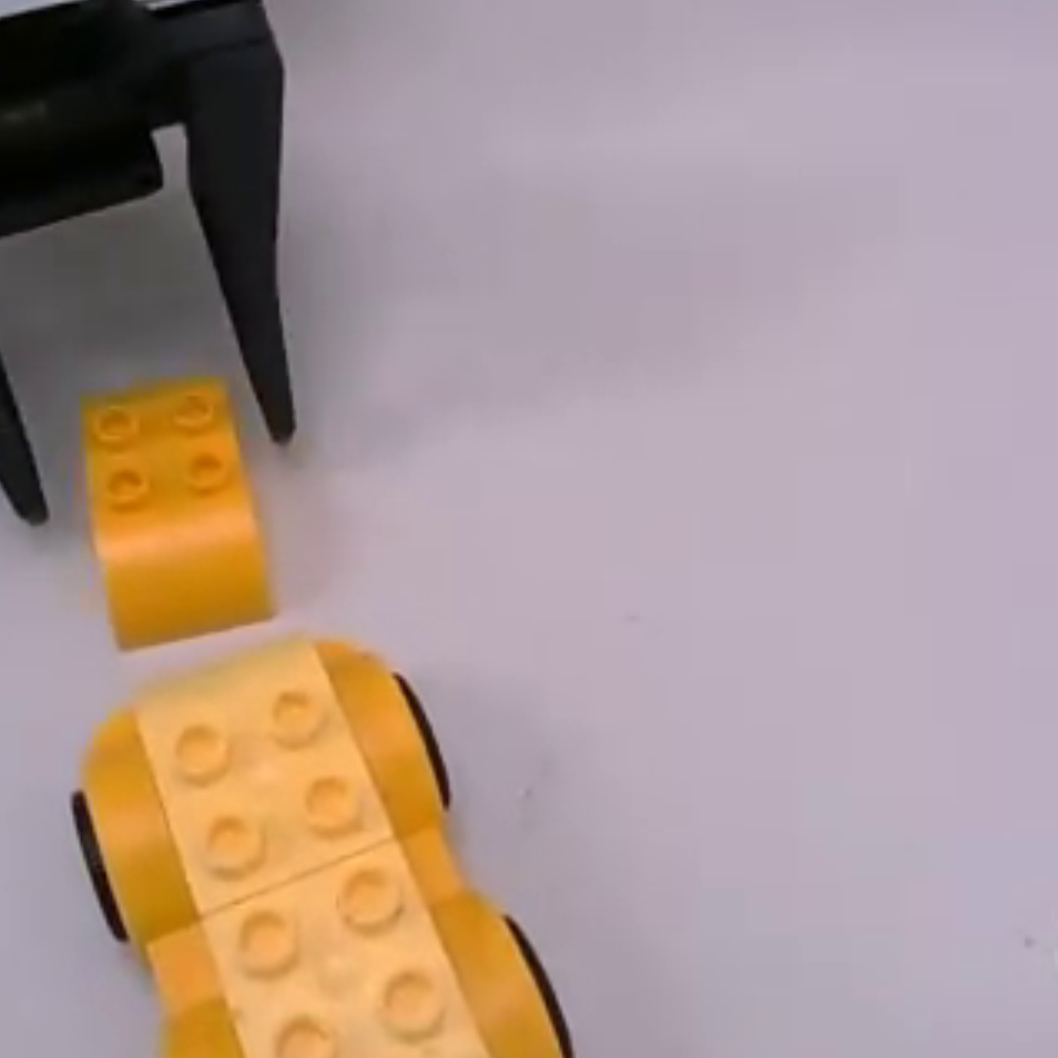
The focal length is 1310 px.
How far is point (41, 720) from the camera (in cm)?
25.3
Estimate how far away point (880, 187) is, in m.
0.353
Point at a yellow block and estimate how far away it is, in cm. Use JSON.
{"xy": [177, 543], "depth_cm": 25.4}
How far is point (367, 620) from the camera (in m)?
0.268
